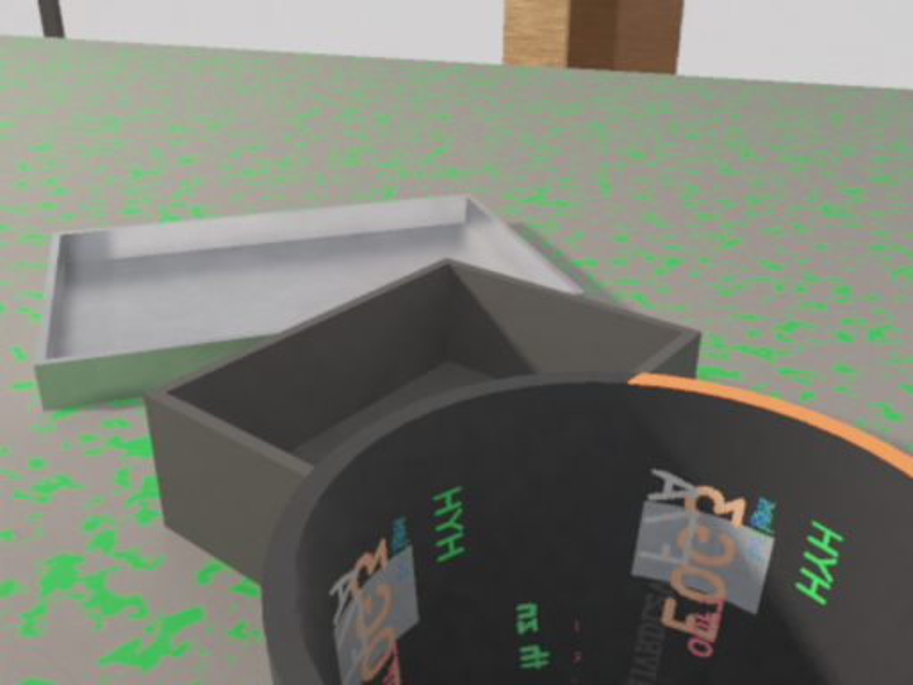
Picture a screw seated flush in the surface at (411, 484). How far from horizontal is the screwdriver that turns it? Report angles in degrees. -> 3 degrees
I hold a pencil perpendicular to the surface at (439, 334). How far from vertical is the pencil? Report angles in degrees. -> 90 degrees
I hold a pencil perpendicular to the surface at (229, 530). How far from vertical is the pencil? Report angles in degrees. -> 90 degrees
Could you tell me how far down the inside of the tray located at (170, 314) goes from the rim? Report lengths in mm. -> 15 millimeters
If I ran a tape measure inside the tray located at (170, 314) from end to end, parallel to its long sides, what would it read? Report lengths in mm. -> 202 millimeters
